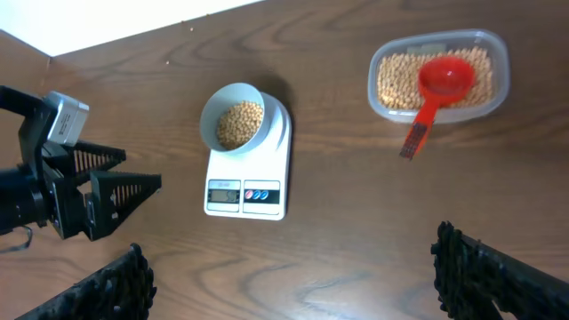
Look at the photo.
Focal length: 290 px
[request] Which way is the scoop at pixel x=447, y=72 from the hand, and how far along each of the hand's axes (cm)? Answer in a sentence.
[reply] It's 21.6 centimeters right, 1.8 centimeters up and 31.9 centimeters forward.
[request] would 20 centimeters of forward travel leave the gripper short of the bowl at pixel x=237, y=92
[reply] Yes.
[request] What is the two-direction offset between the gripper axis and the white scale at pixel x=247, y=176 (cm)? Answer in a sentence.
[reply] The alignment correction needed for the white scale at pixel x=247, y=176 in the end effector's frame is 6.0 centimeters left and 16.0 centimeters down.
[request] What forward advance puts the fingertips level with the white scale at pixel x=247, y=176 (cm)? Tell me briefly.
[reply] 36.1 centimeters forward.
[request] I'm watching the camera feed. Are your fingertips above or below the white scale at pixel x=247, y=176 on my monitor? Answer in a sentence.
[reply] The fingertips appear below the white scale at pixel x=247, y=176 in the image.
